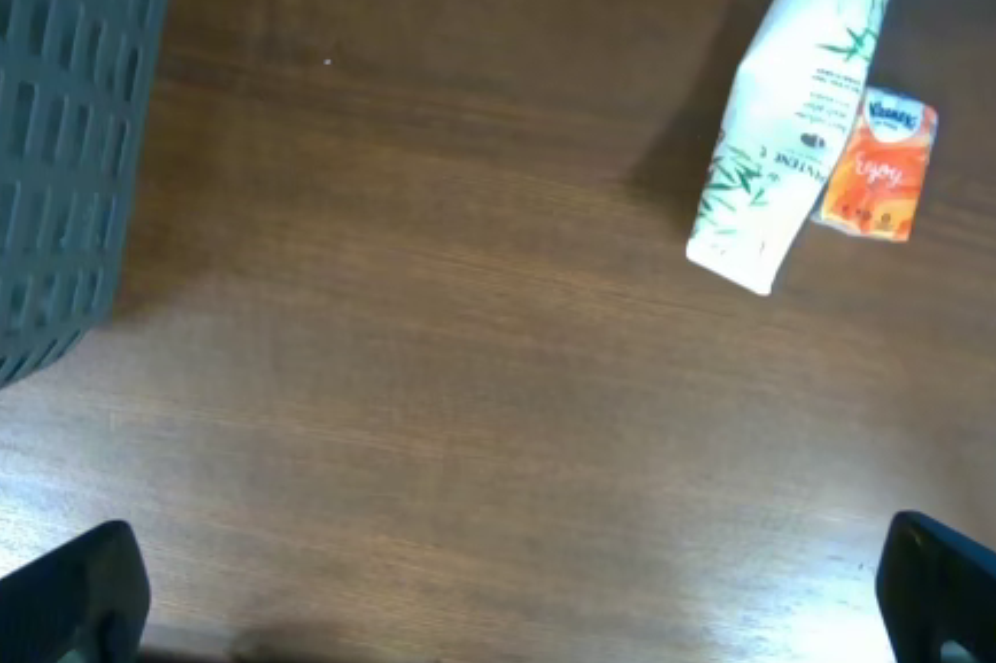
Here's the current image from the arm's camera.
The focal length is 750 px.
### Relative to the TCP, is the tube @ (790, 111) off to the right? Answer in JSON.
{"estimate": true}

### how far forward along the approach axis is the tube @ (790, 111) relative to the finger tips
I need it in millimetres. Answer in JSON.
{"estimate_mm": 322}

